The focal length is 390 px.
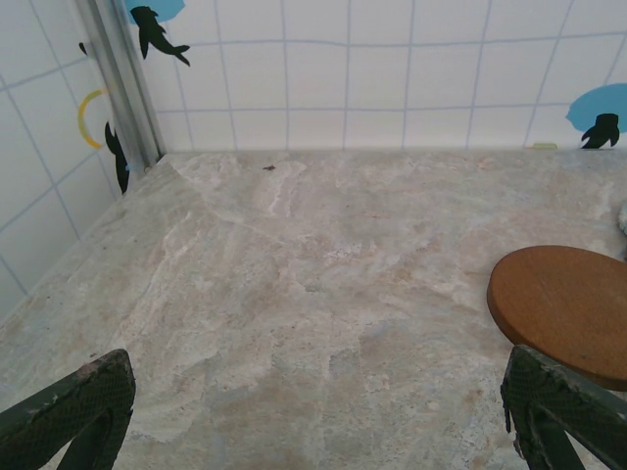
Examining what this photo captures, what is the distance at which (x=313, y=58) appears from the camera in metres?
0.443

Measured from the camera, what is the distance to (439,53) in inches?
16.73

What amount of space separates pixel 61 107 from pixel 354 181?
303 mm

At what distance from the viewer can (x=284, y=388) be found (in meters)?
0.213

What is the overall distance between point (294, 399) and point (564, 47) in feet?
1.482

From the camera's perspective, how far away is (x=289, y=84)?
1.518 feet

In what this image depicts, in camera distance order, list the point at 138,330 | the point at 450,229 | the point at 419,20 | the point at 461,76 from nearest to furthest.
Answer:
1. the point at 138,330
2. the point at 450,229
3. the point at 419,20
4. the point at 461,76

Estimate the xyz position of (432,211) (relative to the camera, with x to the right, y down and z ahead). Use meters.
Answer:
(0.108, -0.023, 0.344)

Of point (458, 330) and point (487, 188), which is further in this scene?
point (487, 188)

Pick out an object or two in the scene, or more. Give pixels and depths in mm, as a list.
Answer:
- table (294, 294): 272 mm
- back wall (392, 88): 453 mm
- brown coaster (568, 308): 230 mm

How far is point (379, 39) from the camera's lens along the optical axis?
42.3 cm

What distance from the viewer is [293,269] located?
0.293 meters

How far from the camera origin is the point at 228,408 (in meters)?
0.205

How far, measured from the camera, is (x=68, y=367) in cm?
23.3

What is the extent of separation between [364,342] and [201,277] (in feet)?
0.441

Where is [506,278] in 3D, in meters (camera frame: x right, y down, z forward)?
(0.130, 0.028, 0.254)

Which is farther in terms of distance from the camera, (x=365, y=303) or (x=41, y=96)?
(x=41, y=96)

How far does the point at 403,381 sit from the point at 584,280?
0.467 feet
